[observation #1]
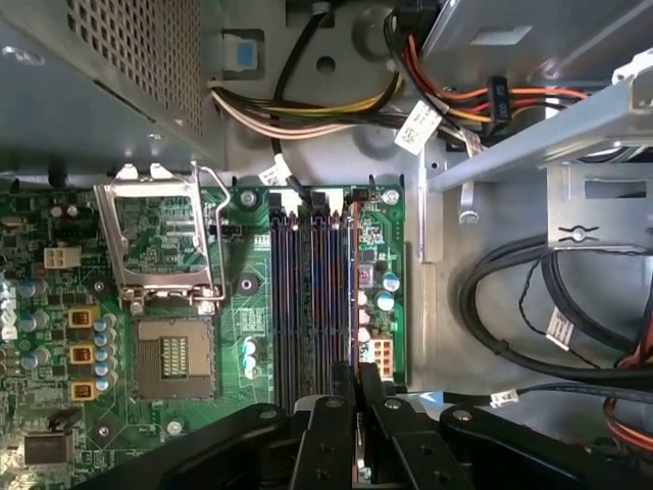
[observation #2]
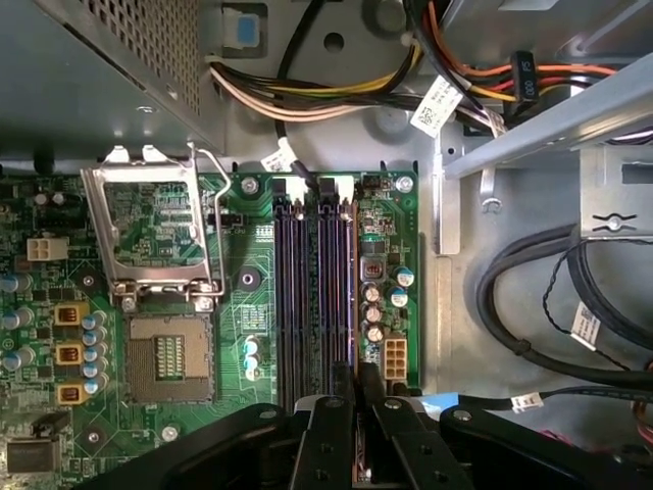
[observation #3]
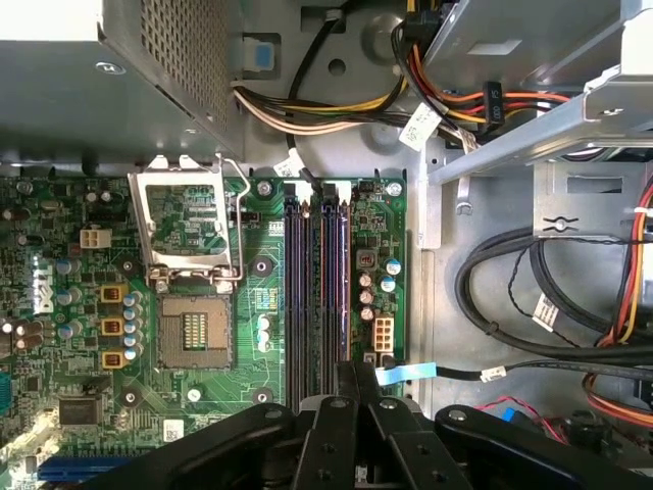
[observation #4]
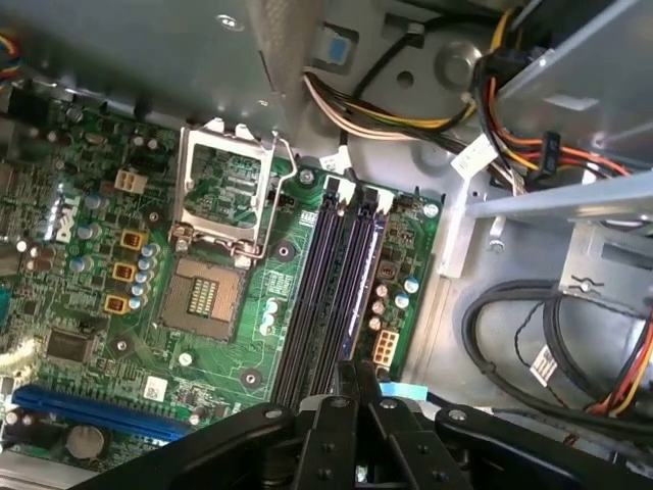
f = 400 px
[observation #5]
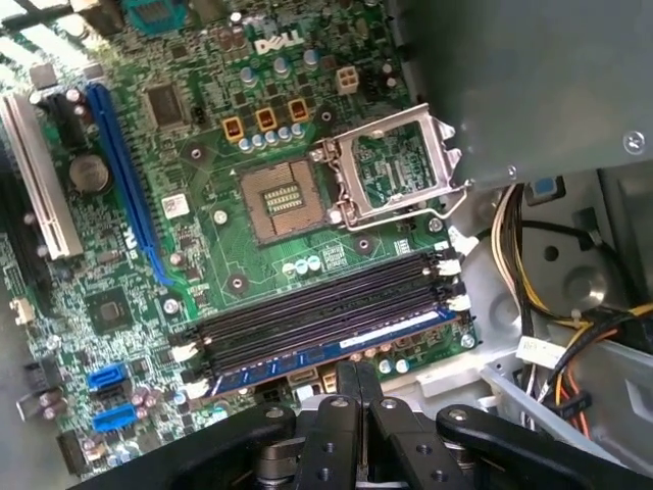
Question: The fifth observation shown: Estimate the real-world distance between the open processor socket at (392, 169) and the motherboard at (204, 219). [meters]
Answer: about 0.110 m

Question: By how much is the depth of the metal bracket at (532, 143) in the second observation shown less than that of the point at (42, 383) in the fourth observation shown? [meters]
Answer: 0.112 m

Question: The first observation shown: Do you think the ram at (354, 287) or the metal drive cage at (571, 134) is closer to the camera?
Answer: the metal drive cage

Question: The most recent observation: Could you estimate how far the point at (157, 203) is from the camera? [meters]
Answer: about 0.223 m

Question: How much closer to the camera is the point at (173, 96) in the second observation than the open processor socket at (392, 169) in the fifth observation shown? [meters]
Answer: 0.102 m

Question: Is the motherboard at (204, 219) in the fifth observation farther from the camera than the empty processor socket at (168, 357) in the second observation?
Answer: yes

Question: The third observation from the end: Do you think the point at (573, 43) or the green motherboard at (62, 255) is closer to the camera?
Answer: the point at (573, 43)

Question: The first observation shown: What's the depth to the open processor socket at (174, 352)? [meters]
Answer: about 0.205 m

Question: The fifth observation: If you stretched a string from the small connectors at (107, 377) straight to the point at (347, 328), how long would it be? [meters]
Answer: about 0.134 m

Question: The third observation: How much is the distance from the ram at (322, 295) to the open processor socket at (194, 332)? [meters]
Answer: about 0.076 m

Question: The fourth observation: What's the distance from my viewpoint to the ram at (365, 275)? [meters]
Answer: about 0.209 m

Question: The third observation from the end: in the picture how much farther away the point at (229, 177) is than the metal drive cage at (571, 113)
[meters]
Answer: about 0.117 m

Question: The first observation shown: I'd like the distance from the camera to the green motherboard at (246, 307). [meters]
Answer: about 0.206 m

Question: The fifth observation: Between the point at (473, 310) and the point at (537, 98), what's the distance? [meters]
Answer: about 0.145 m

